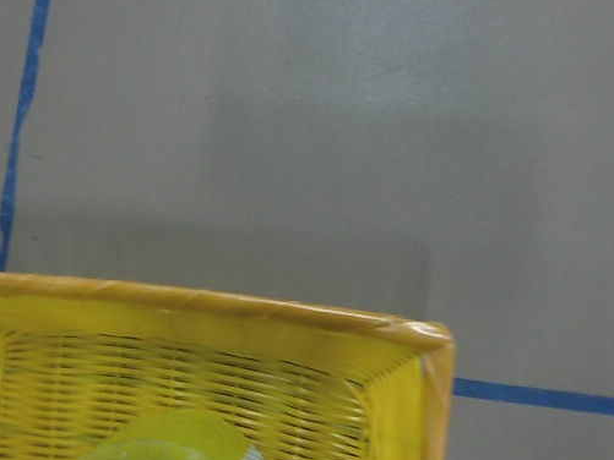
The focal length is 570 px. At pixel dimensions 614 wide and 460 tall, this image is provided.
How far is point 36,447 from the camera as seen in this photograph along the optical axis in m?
0.335

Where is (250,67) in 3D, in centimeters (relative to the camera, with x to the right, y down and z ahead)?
(-3.6, -10.2, 35.4)

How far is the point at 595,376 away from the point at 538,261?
7.2cm

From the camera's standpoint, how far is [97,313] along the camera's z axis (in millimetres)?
303

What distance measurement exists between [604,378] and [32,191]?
0.363 m

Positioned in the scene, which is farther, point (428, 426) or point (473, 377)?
point (473, 377)

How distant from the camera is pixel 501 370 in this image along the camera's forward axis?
330 millimetres

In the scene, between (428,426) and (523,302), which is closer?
(428,426)

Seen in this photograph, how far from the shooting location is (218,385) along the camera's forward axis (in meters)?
0.332

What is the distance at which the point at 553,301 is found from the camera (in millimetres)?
331

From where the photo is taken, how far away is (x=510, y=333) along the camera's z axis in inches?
13.05

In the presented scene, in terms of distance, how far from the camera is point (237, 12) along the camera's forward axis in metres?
0.357

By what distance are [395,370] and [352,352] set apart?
0.077 feet

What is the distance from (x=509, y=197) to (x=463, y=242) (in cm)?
3.9

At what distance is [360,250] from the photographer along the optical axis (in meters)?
0.341

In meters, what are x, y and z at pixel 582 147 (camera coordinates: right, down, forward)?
(0.165, -0.050, 0.336)

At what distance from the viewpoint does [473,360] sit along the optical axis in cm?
33.2

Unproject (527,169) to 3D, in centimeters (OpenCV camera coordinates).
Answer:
(13.2, -3.6, 33.7)

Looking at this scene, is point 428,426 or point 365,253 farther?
point 365,253

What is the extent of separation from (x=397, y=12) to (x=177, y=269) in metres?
0.211

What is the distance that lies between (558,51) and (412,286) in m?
0.170
